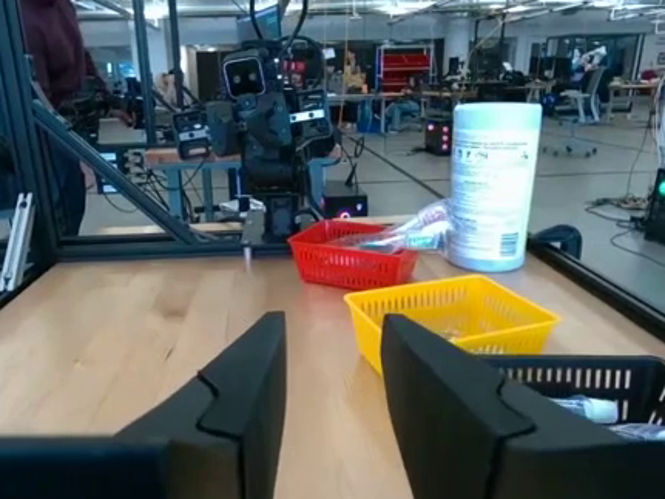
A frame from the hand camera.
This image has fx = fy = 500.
**Question:** Work out whether the spot at (425, 81) or the spot at (594, 430) is the more distant one.
**Answer:** The spot at (425, 81)

**Question:** Using depth, how far is the spot at (14, 234) from the spot at (548, 3) in meters?
**Answer:** 5.20 metres

**Question:** Ranking the spot at (537, 343) and the spot at (367, 20) by distance from the camera, which comes out farther?
**Answer:** The spot at (367, 20)

**Question:** From where this photo was taken, how far away is the spot at (405, 130) in meters?
**Answer:** 5.02 metres

